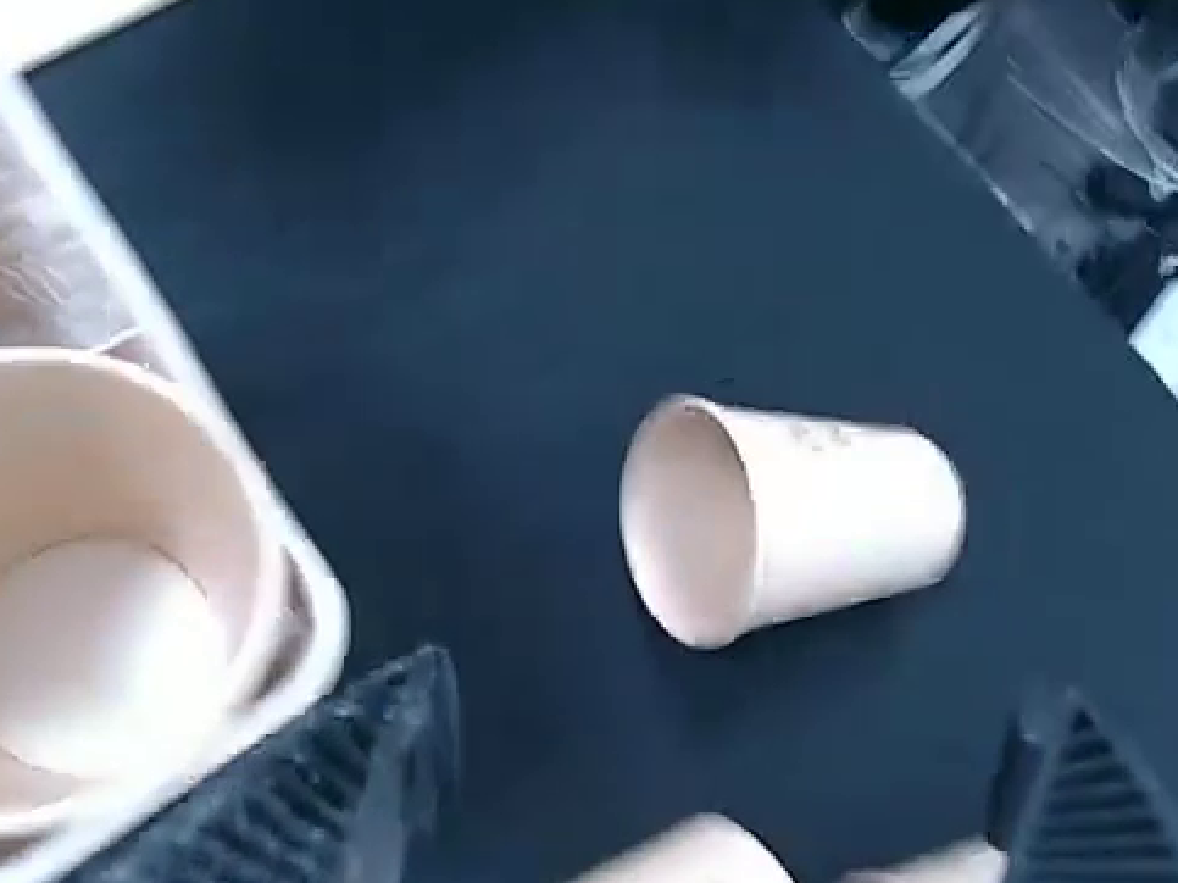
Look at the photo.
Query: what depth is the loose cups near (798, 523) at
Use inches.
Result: It's 12.7 inches away.
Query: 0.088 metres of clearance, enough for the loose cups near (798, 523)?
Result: yes
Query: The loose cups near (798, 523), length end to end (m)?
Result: 0.111 metres, roughly.
